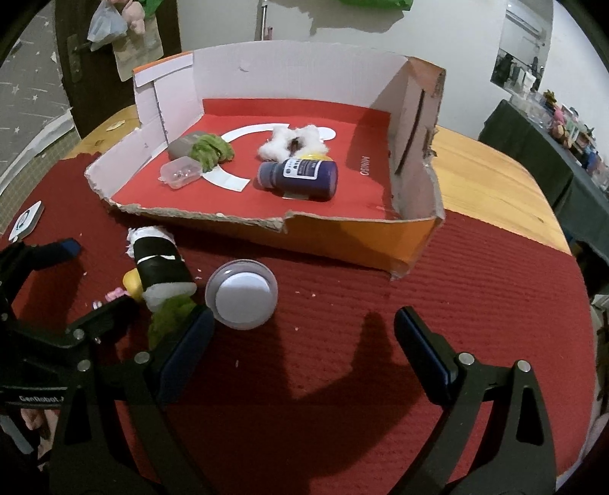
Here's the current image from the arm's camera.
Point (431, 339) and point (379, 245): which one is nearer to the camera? point (431, 339)
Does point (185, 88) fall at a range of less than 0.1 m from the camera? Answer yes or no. no
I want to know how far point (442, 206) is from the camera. roughly 0.105 m
